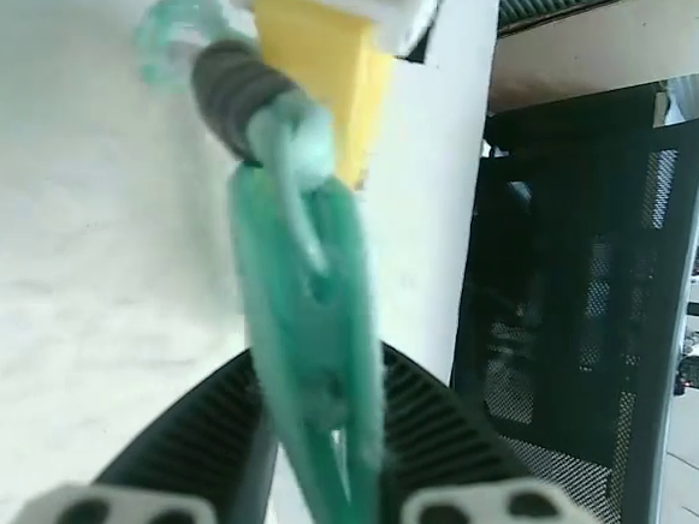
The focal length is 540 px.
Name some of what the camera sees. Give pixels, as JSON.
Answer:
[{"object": "teal band", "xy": [306, 317]}, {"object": "black mesh chair", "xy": [593, 281]}, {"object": "dark grey stub", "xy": [238, 89]}]

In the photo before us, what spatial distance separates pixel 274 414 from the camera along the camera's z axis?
0.106 m

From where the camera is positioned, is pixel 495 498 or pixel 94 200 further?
pixel 94 200

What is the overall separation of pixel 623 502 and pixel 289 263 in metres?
0.502

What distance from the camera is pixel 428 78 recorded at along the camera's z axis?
1.639 ft

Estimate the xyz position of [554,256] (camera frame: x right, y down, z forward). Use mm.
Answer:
(230, -6, 611)

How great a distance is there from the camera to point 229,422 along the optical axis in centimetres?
9.8

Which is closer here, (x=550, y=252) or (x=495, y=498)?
(x=495, y=498)

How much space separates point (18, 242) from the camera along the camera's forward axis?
0.222 metres

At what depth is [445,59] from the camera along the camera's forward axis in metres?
0.523

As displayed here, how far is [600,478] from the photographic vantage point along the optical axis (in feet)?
1.683

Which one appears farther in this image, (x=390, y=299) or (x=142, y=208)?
(x=390, y=299)

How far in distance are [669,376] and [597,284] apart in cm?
11.3

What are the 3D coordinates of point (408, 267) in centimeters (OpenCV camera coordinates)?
(5.4, 0.5, 49.4)

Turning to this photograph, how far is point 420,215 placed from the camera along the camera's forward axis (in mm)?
503

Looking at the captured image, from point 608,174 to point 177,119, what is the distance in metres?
0.479

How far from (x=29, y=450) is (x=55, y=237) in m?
0.092

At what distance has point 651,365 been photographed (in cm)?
48.2
